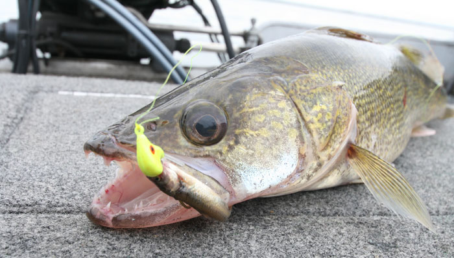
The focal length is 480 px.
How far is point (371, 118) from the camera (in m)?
0.498
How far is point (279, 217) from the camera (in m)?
0.435
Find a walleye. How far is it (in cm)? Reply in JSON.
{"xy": [275, 131], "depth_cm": 38.2}
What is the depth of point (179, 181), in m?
0.328
